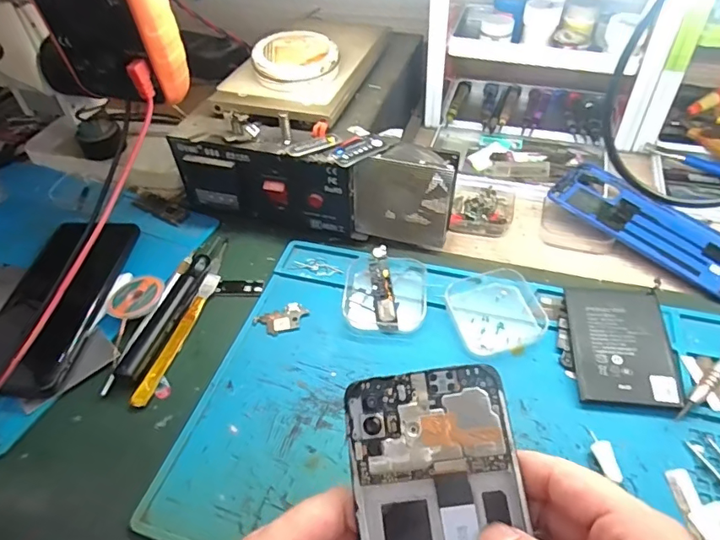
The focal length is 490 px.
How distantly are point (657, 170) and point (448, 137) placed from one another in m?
0.210

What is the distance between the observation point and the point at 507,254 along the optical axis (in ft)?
1.401

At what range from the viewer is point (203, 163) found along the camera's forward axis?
1.352ft

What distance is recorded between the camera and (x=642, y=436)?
0.304 metres

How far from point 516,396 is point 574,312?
0.255 feet

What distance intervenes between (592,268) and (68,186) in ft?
1.615

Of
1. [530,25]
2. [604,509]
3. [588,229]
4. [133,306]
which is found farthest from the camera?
[530,25]

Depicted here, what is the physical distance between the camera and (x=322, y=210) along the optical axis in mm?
408

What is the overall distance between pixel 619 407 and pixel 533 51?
1.149 feet

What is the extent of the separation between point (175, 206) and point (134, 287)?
10.5 centimetres

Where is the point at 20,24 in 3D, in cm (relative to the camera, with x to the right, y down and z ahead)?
(-25.7, -18.6, 37.2)

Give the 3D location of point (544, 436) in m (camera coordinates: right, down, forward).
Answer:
(0.115, 0.105, 0.308)

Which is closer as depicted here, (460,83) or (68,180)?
(68,180)

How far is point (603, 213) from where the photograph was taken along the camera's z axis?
0.428m

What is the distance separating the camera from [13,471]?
30.9cm

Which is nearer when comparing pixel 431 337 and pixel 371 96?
pixel 431 337

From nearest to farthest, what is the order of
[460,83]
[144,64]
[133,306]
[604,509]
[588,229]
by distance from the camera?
[604,509] → [144,64] → [133,306] → [588,229] → [460,83]

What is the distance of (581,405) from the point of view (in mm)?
321

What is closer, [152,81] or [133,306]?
[152,81]

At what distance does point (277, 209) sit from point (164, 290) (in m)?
0.116

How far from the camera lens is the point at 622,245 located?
1.365ft

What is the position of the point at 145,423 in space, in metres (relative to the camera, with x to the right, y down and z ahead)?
(-0.142, 0.102, 0.326)

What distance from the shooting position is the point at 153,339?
360 millimetres
